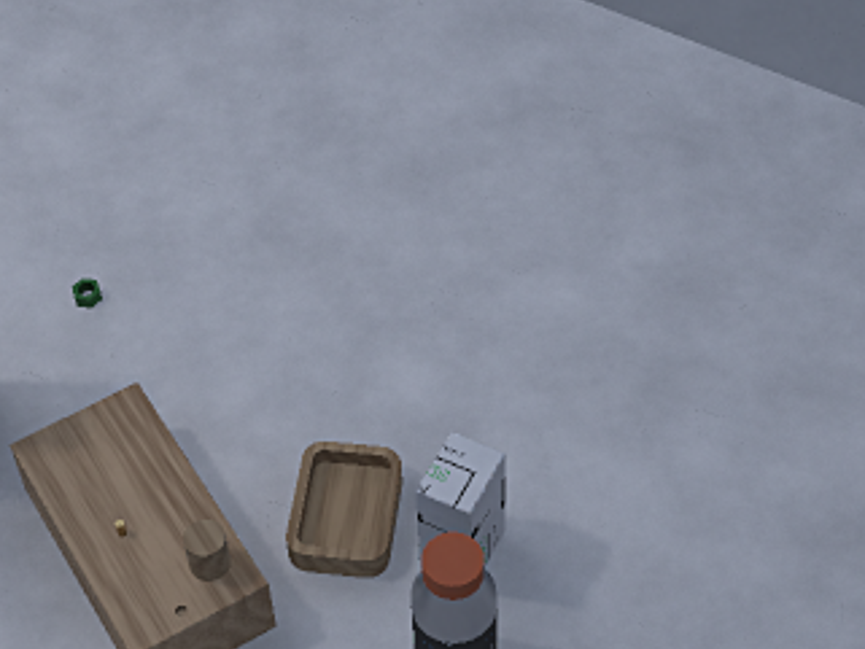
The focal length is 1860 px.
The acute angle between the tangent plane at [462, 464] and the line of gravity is 90°.
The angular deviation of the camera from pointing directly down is 38°.
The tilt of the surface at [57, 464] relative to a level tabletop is 0°.
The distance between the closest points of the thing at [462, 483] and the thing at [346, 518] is 0.018 m.
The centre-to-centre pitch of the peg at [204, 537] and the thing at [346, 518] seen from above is 0.087 m.
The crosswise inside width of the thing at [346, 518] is 0.044 m.
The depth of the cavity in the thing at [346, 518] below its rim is 0.012 m.
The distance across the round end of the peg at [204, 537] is 0.022 m.
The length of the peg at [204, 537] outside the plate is 0.026 m.
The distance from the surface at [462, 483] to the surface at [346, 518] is 0.101 m.
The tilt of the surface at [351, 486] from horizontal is 0°.
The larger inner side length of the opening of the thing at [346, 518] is 0.062 m.
